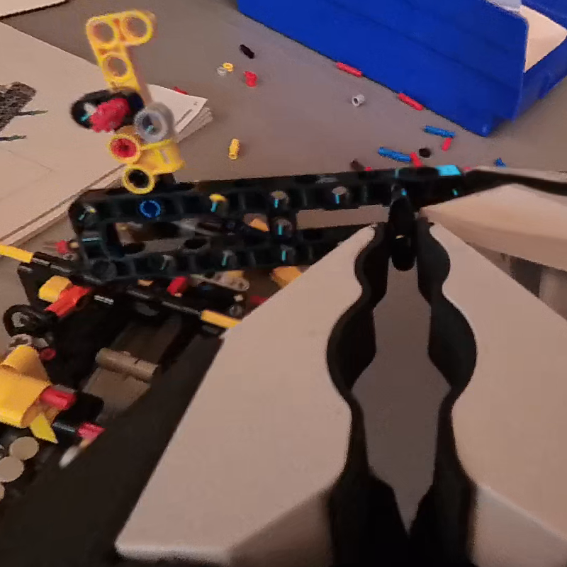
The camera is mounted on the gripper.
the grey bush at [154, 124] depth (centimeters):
15.3
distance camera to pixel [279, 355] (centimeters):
9.4
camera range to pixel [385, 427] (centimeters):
26.2
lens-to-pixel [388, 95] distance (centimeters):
47.3
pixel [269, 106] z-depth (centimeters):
44.2
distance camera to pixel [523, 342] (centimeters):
8.7
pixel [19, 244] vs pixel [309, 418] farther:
pixel [19, 244]
